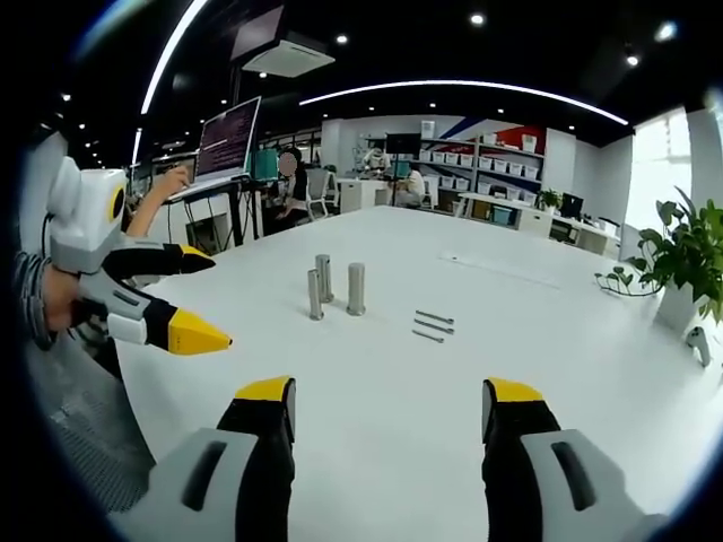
Is the separation between the monitor at (229, 137) and the camera under 1ft?
no
Could you figure out which of point (295, 225) and point (325, 125) is farther away?
point (325, 125)
i need the depth for point (551, 210)
(in feet) Just the number.
8.0
How much distance separates the camera from point (377, 195)? (in feet) Just the number.
12.4
Give me the range from the camera to point (367, 199). (in feet) Just the number.
11.6
Please compare point (362, 86) and point (223, 164) and say which is nearer to the camera.
point (223, 164)
